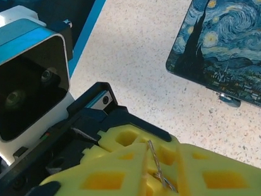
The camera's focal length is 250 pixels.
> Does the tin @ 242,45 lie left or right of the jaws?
Right.
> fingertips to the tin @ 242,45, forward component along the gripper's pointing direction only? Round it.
21 cm.
